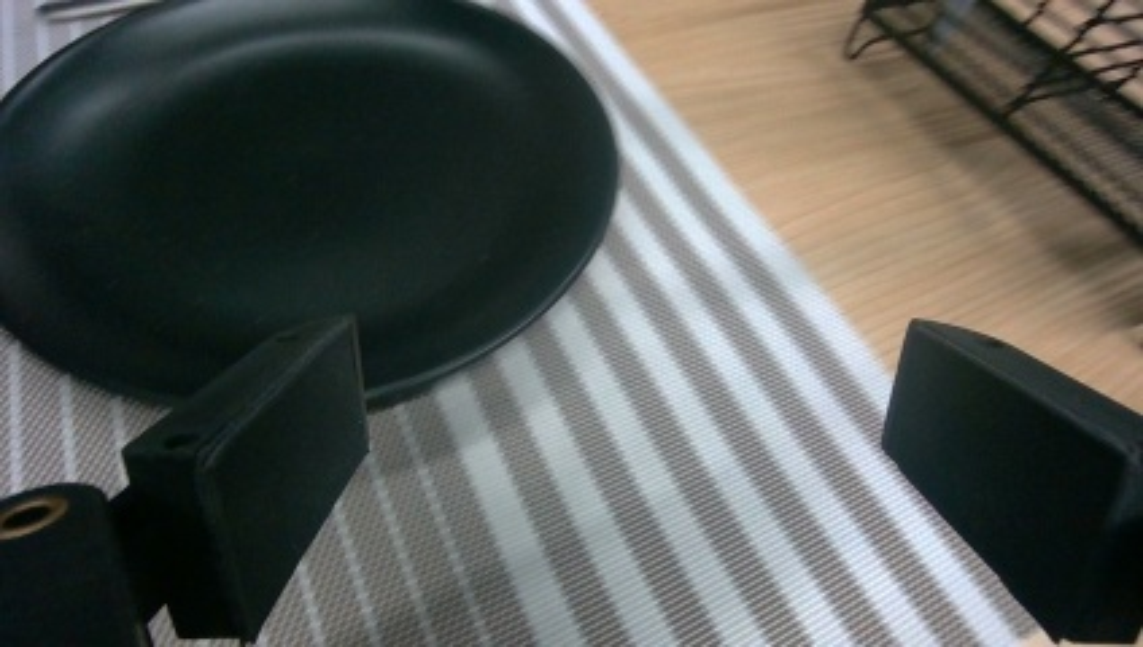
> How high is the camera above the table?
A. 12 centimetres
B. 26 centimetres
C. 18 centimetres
C
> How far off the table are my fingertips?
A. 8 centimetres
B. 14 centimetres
A
